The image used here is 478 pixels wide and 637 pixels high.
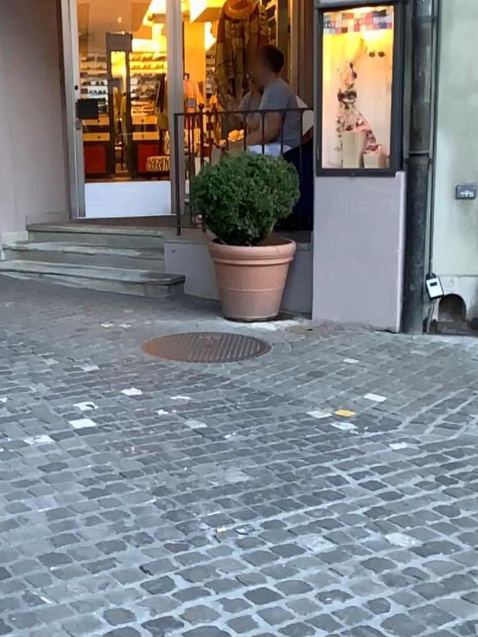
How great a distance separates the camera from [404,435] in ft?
14.4

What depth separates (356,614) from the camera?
2.76 meters

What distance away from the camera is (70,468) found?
3793mm

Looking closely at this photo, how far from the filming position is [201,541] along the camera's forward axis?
3212 mm

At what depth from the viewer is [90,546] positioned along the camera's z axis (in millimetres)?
3133

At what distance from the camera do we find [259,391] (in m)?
4.98
